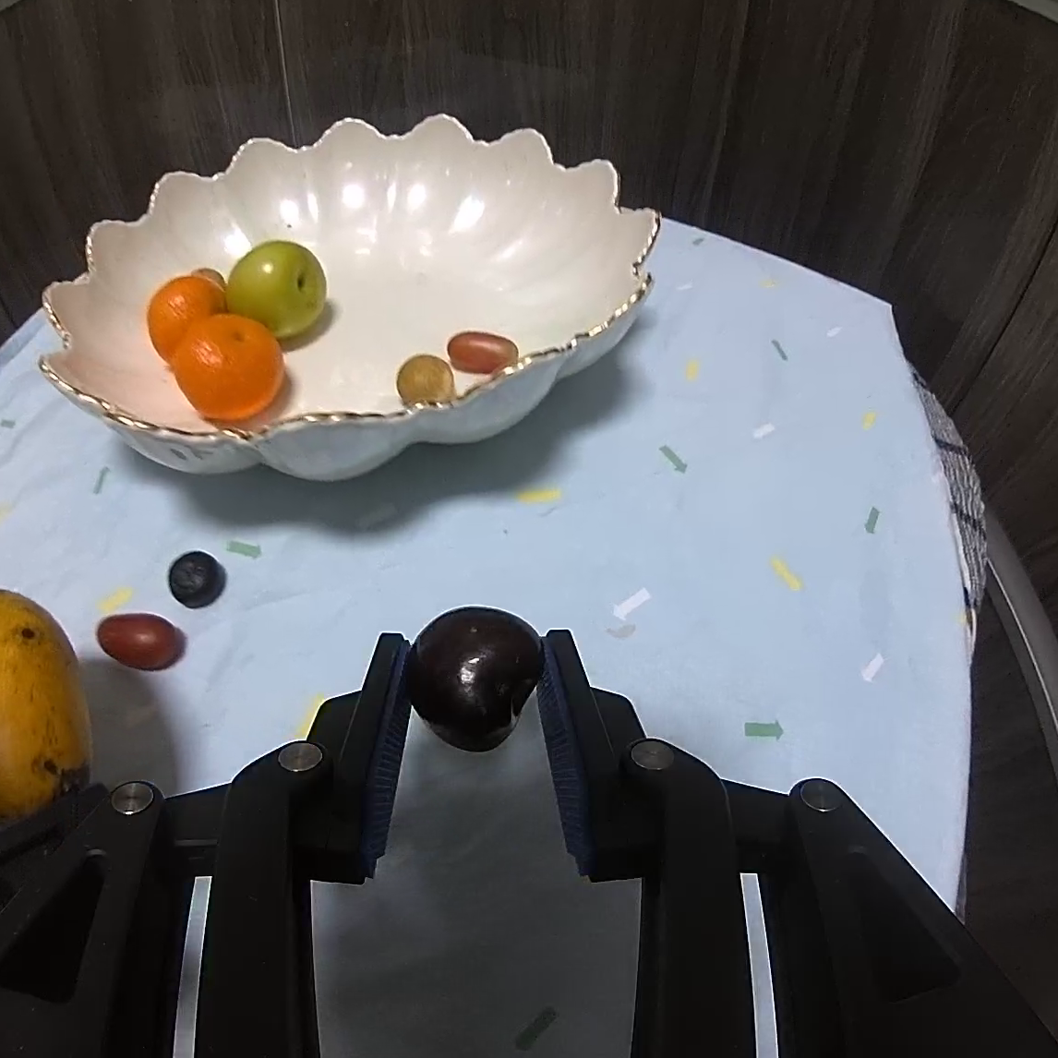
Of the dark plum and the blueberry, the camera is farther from the blueberry.
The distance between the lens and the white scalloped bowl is thirty-one centimetres.
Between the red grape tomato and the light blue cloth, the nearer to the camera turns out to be the red grape tomato.
